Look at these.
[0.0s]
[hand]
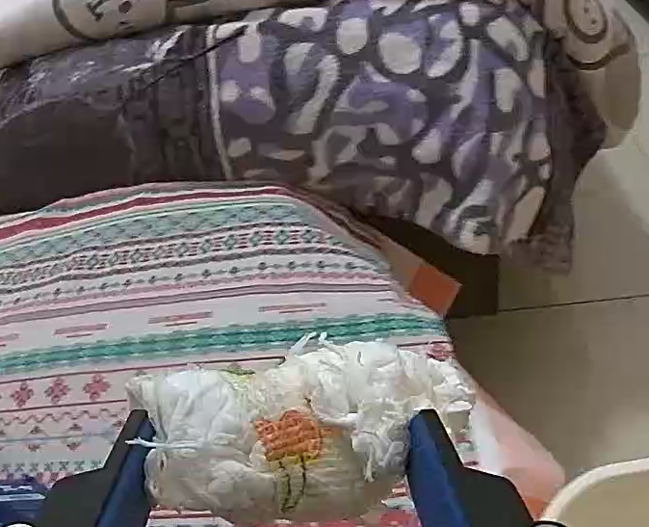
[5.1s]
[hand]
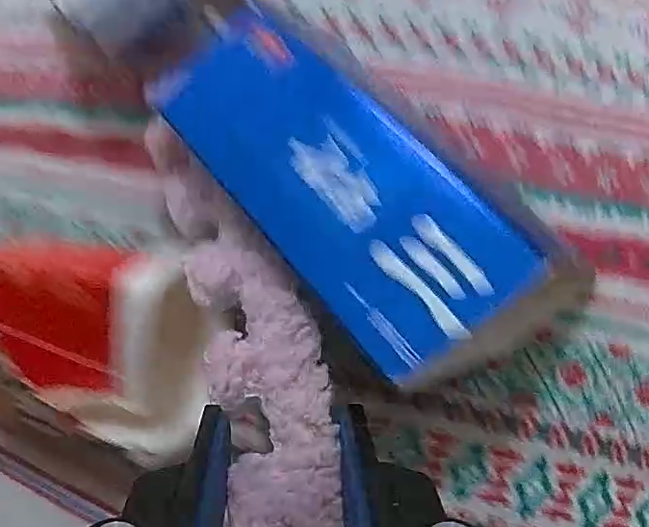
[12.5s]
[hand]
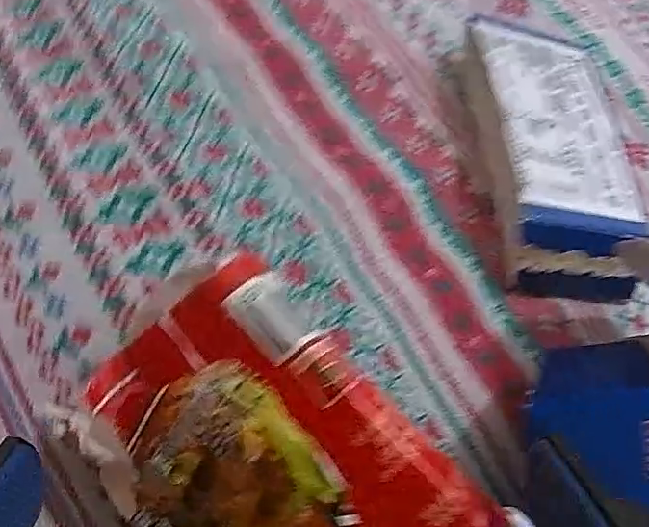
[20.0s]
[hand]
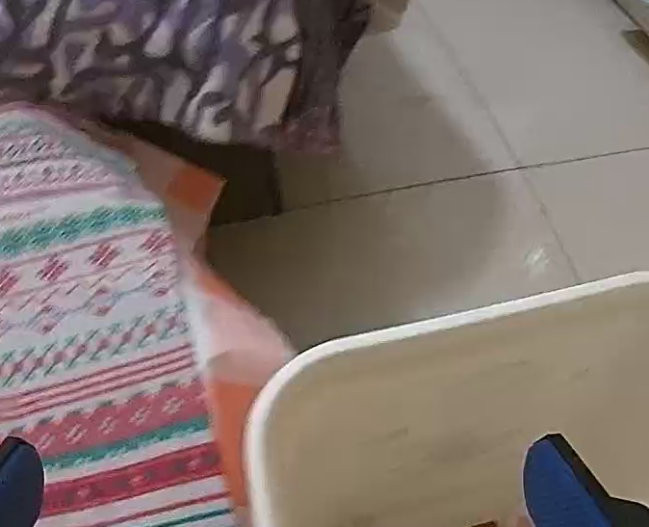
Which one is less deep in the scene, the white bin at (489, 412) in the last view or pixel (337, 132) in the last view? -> the white bin at (489, 412) in the last view
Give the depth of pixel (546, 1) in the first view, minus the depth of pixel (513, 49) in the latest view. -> -38.2 cm
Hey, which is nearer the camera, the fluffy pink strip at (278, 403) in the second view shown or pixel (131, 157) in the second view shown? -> the fluffy pink strip at (278, 403) in the second view shown
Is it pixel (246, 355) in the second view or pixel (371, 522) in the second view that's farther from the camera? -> pixel (246, 355) in the second view
